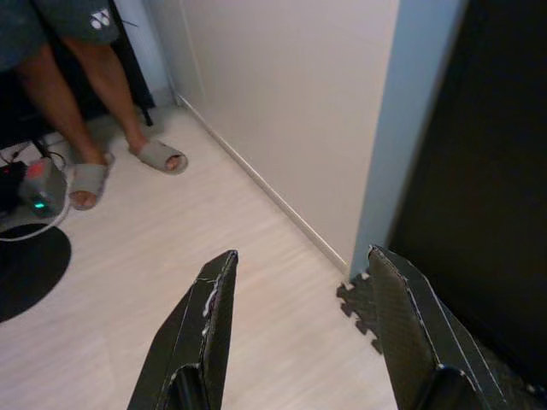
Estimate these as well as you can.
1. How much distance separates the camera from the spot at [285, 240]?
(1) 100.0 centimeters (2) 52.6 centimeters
1
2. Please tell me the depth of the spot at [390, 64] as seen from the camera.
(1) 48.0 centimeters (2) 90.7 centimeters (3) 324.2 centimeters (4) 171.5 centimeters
1
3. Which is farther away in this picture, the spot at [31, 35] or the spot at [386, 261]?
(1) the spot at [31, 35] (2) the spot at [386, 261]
1
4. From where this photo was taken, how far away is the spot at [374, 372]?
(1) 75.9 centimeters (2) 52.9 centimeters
1
